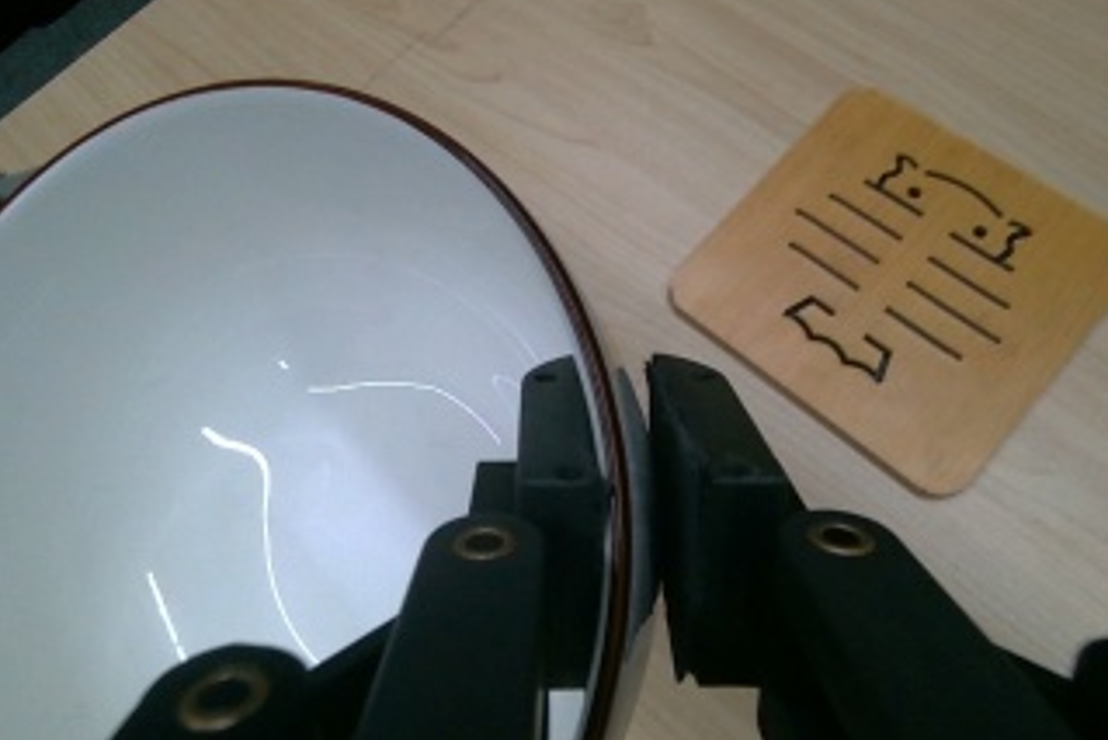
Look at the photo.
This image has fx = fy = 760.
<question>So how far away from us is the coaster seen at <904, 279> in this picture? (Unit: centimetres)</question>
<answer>31.0 cm</answer>
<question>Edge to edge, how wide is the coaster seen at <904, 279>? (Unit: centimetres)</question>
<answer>13.9 cm</answer>
